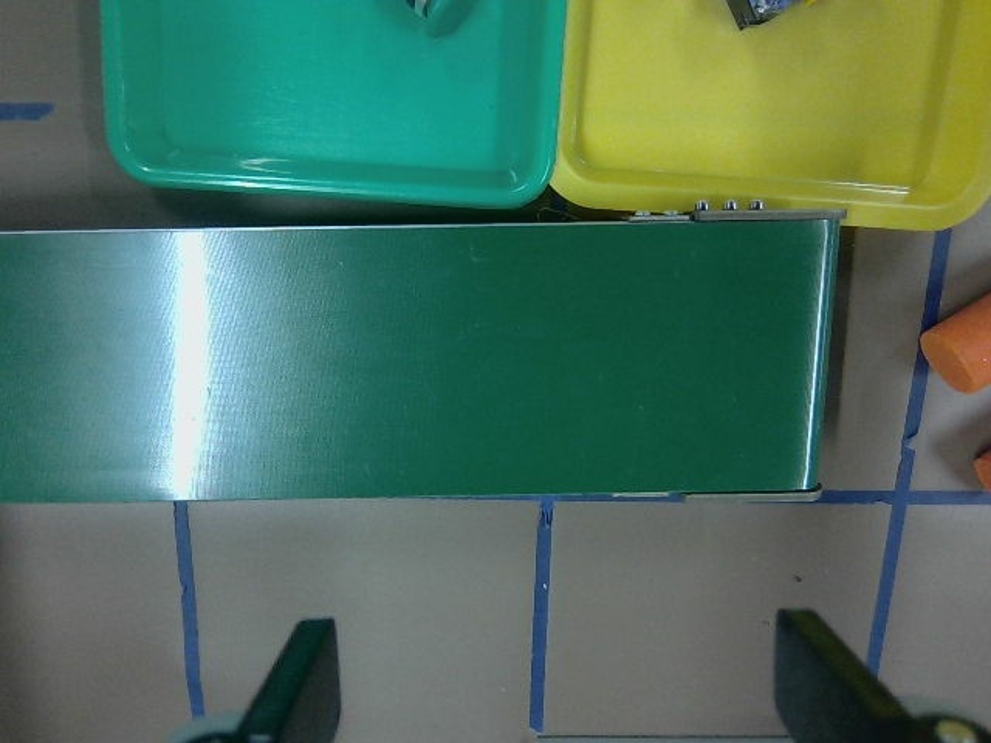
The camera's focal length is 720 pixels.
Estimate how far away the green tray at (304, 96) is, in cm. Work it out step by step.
Actual size ≈ 25.1 cm
Edges: (106, 103), (558, 103)
Size in pixels = 558 − 106 = 452 px
Distance = focal length × actual size ÷ size in pixels = 720 × 25.1 ÷ 452 = 40.0 cm
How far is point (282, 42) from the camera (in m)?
0.412
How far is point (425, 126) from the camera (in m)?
0.421
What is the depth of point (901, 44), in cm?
41.3
